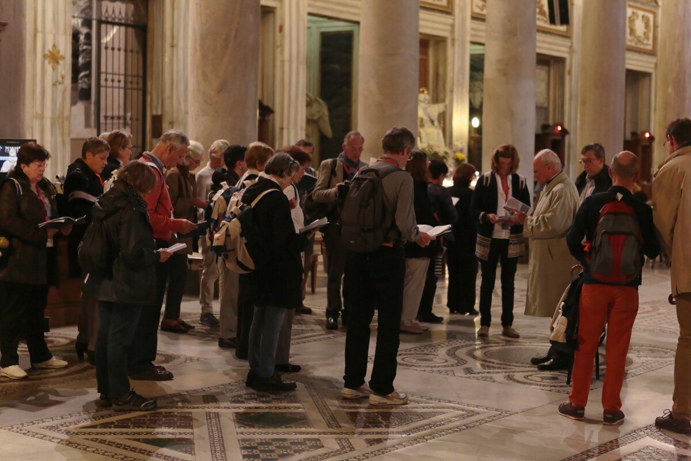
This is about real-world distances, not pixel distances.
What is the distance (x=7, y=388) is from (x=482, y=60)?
711 inches

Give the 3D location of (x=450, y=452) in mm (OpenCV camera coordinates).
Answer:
(538, 1133, 4934)

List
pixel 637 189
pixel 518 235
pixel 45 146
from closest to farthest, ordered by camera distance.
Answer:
1. pixel 518 235
2. pixel 45 146
3. pixel 637 189

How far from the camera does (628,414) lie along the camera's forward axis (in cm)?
585

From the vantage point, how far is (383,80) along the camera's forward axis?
11.5 m

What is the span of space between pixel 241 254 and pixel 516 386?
82.0 inches

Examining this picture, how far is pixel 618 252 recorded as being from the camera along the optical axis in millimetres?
5453

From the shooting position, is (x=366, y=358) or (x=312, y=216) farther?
(x=312, y=216)

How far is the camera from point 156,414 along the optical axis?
557 centimetres

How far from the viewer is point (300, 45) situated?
17203mm

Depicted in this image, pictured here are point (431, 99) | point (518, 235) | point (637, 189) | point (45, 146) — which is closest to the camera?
point (518, 235)

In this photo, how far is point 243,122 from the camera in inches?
392

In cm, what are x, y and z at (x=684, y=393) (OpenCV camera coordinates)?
(192, 92, 546)

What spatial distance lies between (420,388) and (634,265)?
1.70 m

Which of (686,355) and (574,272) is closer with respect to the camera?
(686,355)

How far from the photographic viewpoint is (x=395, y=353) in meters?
5.96

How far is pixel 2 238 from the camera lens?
6.40 m

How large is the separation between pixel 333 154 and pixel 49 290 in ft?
41.6

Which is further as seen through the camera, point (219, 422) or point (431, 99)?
point (431, 99)

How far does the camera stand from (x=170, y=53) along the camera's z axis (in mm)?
15047

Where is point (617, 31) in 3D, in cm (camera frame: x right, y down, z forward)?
(429, -314, 1521)

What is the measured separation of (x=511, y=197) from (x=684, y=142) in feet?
8.71

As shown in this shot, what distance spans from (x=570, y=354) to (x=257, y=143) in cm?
266
